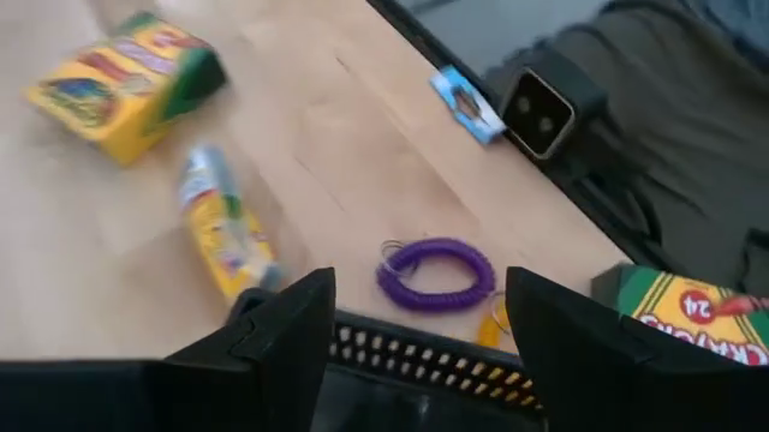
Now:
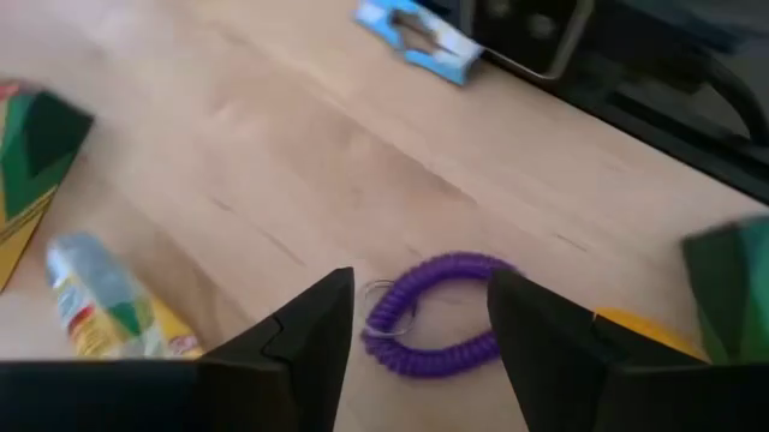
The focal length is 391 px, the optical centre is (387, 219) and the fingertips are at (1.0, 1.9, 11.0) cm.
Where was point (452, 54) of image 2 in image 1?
[486, 124]
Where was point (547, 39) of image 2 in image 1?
[547, 134]
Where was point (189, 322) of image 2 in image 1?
[262, 226]
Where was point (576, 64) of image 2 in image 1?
[560, 155]
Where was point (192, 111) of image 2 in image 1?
[299, 99]
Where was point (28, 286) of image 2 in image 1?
[146, 169]
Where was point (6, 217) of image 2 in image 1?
[161, 119]
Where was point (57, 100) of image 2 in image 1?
[218, 61]
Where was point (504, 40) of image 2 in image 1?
[521, 126]
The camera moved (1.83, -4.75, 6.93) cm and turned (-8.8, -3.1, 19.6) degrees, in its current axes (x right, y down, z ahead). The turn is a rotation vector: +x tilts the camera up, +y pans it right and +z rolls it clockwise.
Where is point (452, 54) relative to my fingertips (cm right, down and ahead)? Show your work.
In image 1: (486, 124)
Lens distortion: small
Without the rotation = (486, 124) rotated by (8.8, 3.1, -19.6) degrees = (464, 23)
Disparity in y = 23 - 54 = -31 px
Pixels from centre = 23 - 219 = -196 px
Depth = (focal length × move down - pixels from centre × move ahead) / disparity = (391 × (-4.75) - (-196) × 6.93) / (-31) = (-1857.25 - (-1358.28)) / (-31) = -498.97 / (-31) = 16.1 cm
Right of the camera = (x - centre x) × depth / focal length = (452 - 387) × 16.1 / 391 = 2.7 cm
Down from the camera = (y - centre y) × depth / focal length = (54 - 219) × 16.1 / 391 = -6.8 cm
Offset = (right, down, depth) - fingertips = (2.7, -6.8, 16.1) - (1.0, 1.9, 11.0) = (1.7, -8.7, 5.1) cm
Between the fingers? no
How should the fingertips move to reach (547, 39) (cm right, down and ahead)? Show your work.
In image 1: (547, 134)
Lens distortion: small
Without the rotation = (547, 134) rotated by (8.8, 3.1, -19.6) degrees = (530, 9)
Disparity in y = 9 - 39 = -30 px
Pixels from centre = 9 - 219 = -210 px
Depth = (focal length × move down - pixels from centre × move ahead) / disparity = (391 × (-4.75) - (-210) × 6.93) / (-30) = (-1857.25 - (-1455.3)) / (-30) = -401.95 / (-30) = 13.4 cm
Right of the camera = (x - centre x) × depth / focal length = (547 - 387) × 13.4 / 391 = 5.5 cm
Down from the camera = (y - centre y) × depth / focal length = (39 - 219) × 13.4 / 391 = -6.2 cm
Offset = (right, down, depth) - fingertips = (5.5, -6.2, 13.4) - (1.0, 1.9, 11.0) = (4.5, -8.1, 2.4) cm
Between the fingers? no
